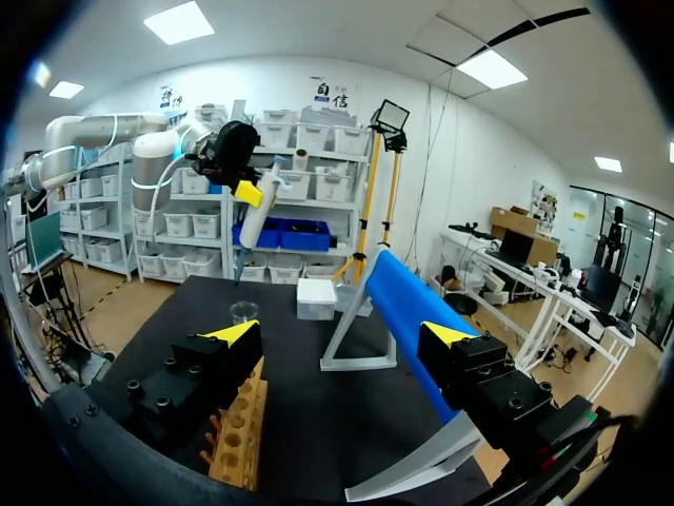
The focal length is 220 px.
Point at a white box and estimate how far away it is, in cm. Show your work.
Position in the image: (317, 299)
Opposite edges: (297, 299), (336, 299)
Apparent span = 336 - 297 = 39 px
Actual span ~ 10.2 cm
Distance = focal length * actual span / apparent span = 220 * 10.2 / 39 = 57.5 cm
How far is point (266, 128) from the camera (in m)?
1.641
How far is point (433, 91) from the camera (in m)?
2.130
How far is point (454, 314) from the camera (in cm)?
17.0
